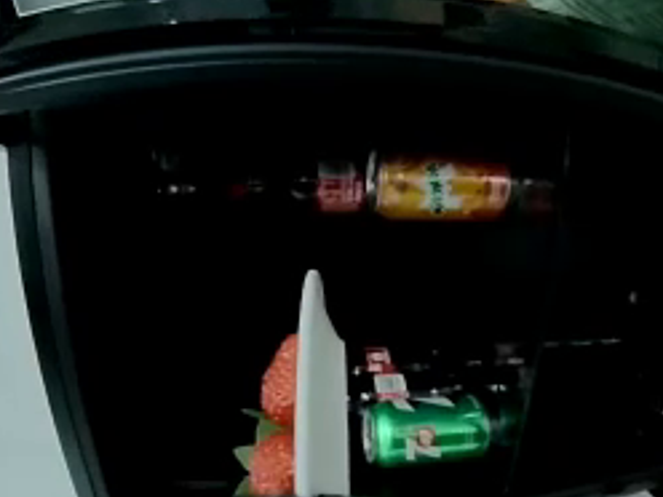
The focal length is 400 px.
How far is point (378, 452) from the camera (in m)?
0.348
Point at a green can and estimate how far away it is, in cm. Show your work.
Pixel: (423, 428)
Edge pixels: (425, 399), (429, 463)
Apparent span = √((429 - 425)² + (463 - 399)²) = 64 px
Physical span ≈ 5.8 cm
Distance from the camera = focal length × physical span / apparent span = 400 × 5.8 / 64 = 36.2 cm
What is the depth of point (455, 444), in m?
0.344
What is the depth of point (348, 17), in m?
0.161
